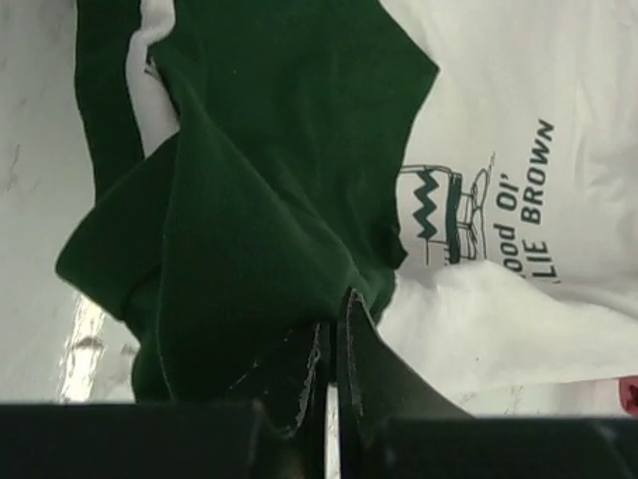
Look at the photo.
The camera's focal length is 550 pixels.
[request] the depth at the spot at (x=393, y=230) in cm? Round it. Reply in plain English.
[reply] The spot at (x=393, y=230) has a depth from the camera of 37 centimetres.
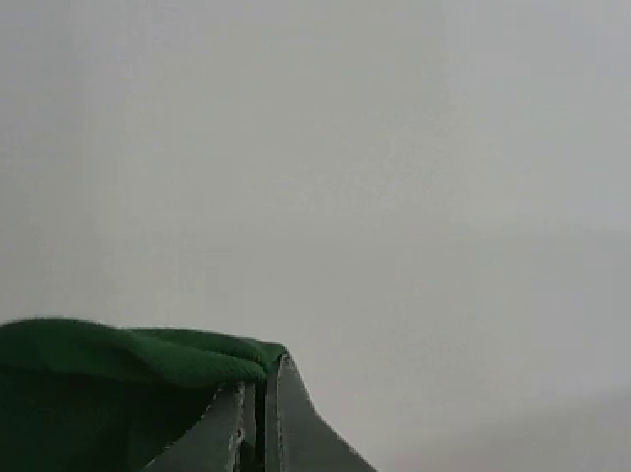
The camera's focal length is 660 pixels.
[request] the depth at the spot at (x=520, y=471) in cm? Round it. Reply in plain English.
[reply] The spot at (x=520, y=471) has a depth from the camera of 70 centimetres.
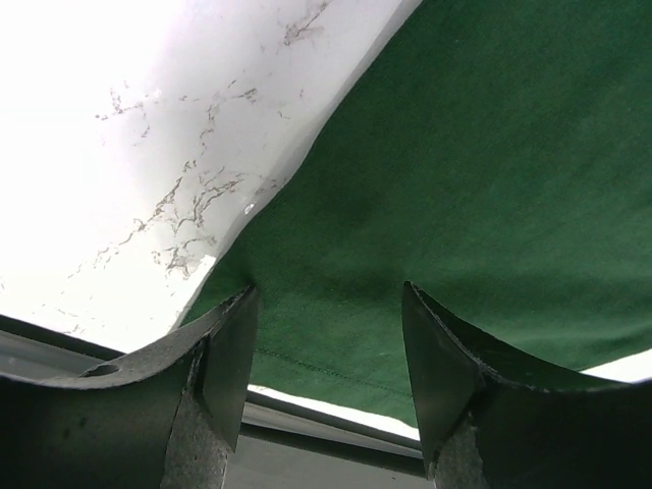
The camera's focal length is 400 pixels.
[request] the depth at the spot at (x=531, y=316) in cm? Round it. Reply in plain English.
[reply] The spot at (x=531, y=316) has a depth from the camera of 18 centimetres.
